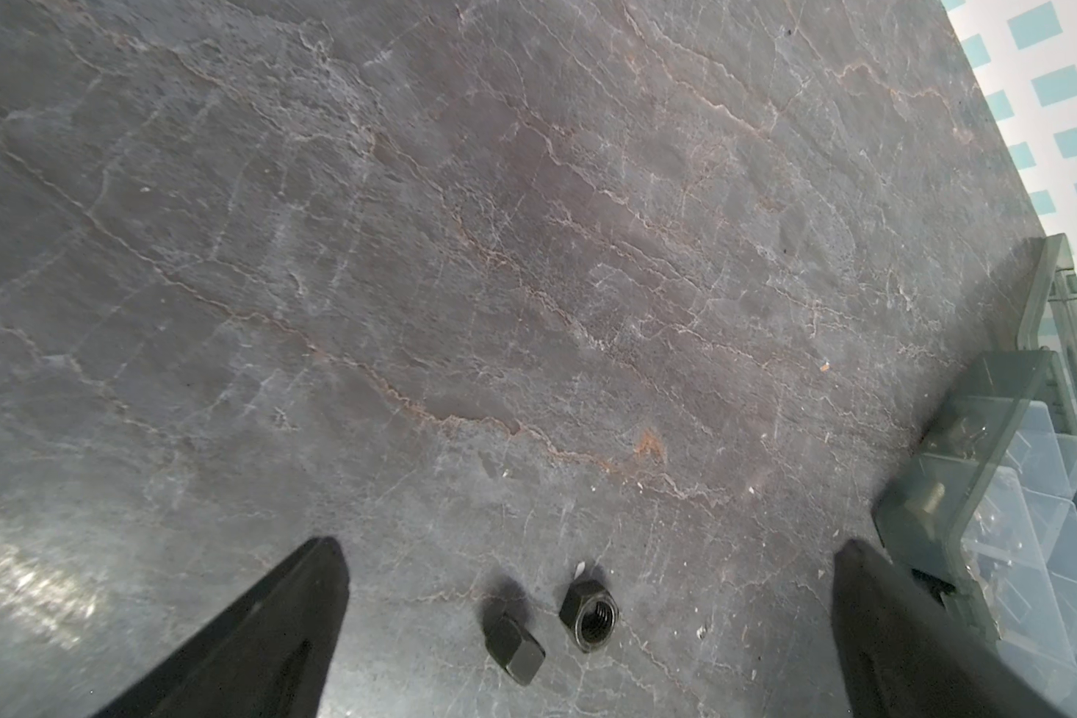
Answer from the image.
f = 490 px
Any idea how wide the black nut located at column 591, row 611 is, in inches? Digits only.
0.8
